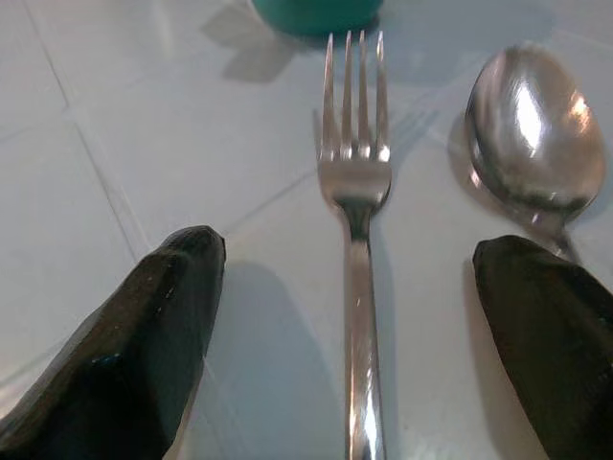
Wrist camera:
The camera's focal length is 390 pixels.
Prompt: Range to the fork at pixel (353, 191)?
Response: The depth is 12.4 centimeters.

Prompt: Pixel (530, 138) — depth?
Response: Depth: 11.2 centimeters.

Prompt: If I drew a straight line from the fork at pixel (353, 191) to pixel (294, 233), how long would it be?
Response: That's roughly 2.4 centimeters.

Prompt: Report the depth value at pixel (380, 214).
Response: Approximately 11.9 centimeters.

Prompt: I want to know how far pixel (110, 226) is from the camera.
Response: It's 12.2 centimeters away.

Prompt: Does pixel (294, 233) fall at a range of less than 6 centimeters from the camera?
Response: no

